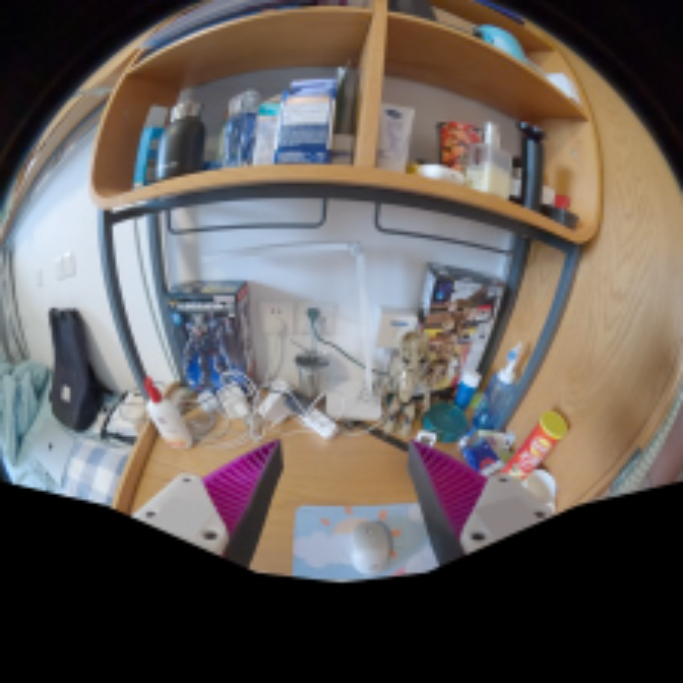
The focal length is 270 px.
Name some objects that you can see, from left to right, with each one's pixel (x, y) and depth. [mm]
white bottle with red cap: [163, 413]; 442 mm
model kit box: [211, 318]; 546 mm
white power strip: [282, 400]; 581 mm
blue mouse pad: [321, 550]; 363 mm
white desk lamp: [349, 400]; 679 mm
white computer mouse: [370, 541]; 353 mm
model kit box: [455, 138]; 310 mm
model kit box: [458, 306]; 561 mm
clear blue spray bottle: [501, 388]; 549 mm
red chip can: [553, 428]; 358 mm

